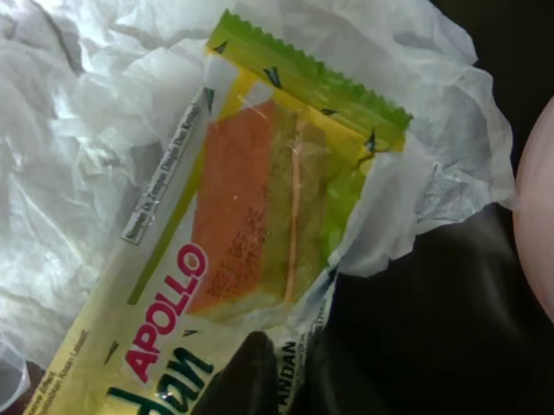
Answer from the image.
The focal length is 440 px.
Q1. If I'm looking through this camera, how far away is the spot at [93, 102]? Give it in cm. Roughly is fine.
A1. 10

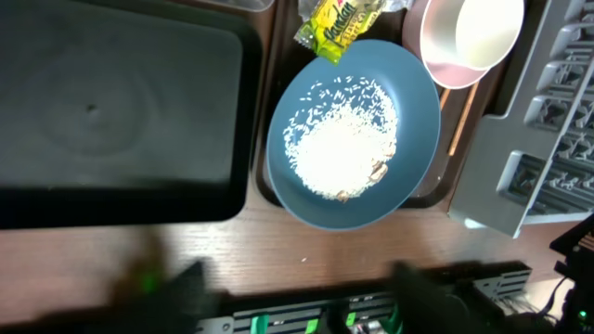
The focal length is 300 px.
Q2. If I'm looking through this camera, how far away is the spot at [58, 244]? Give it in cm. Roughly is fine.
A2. 29

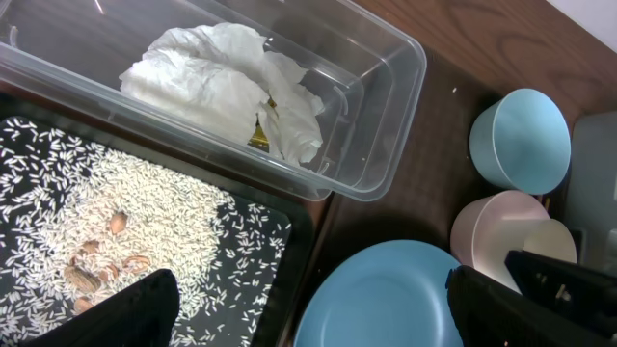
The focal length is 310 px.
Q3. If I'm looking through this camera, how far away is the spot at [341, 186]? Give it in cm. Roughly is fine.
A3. 22

